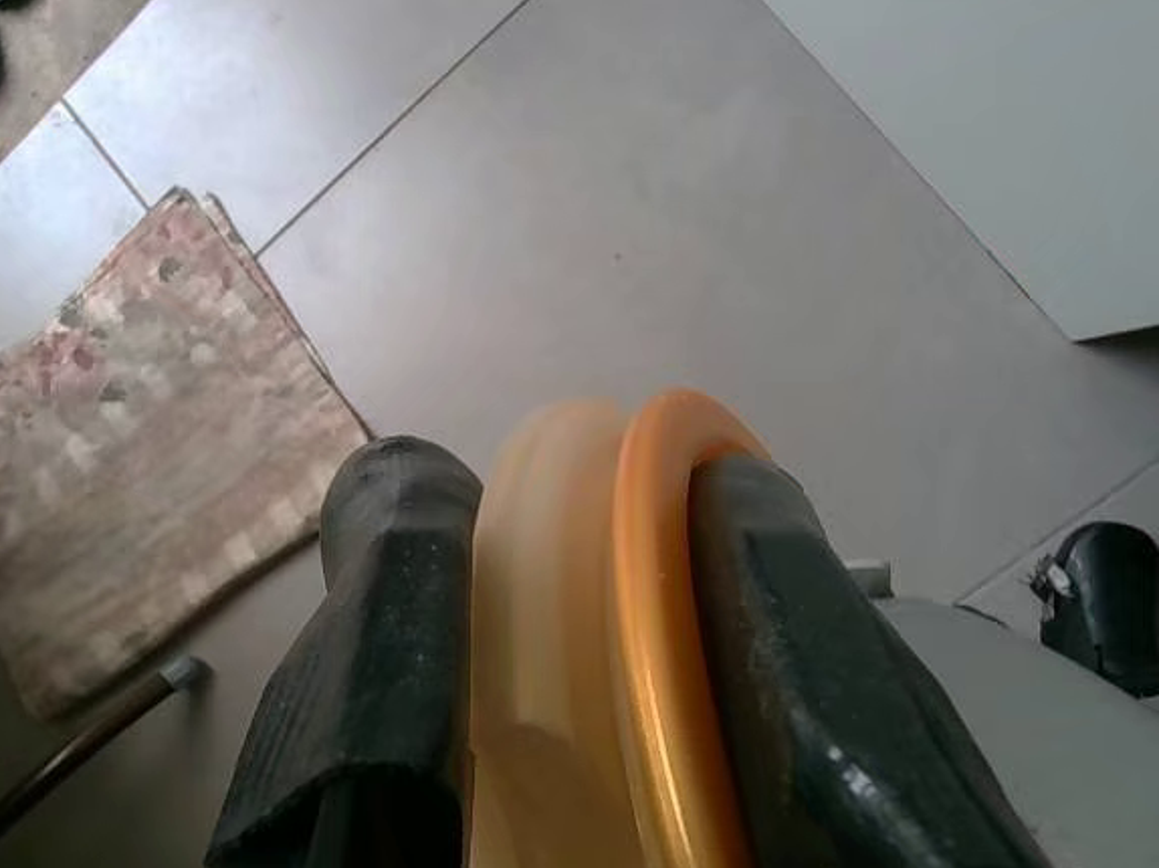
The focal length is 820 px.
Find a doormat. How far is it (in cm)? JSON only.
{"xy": [142, 451], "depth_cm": 74.9}
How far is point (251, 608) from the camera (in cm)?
74.2
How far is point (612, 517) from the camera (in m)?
0.079
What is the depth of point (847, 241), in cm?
64.0
